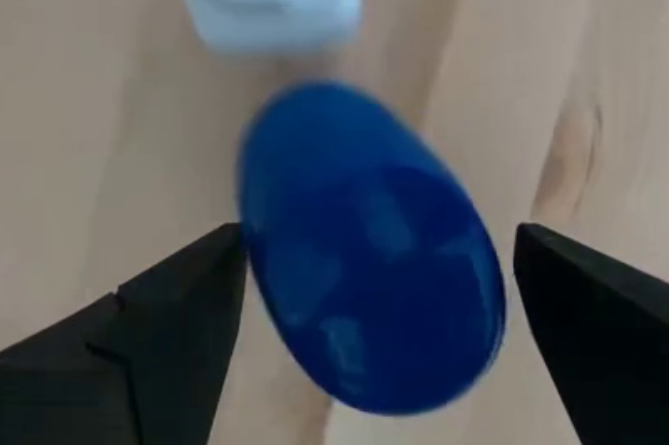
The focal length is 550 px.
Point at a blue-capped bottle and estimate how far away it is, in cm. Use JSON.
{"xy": [370, 270], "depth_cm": 8.3}
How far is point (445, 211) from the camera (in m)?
0.087
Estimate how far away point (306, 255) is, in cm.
8.6
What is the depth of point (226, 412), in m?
0.182
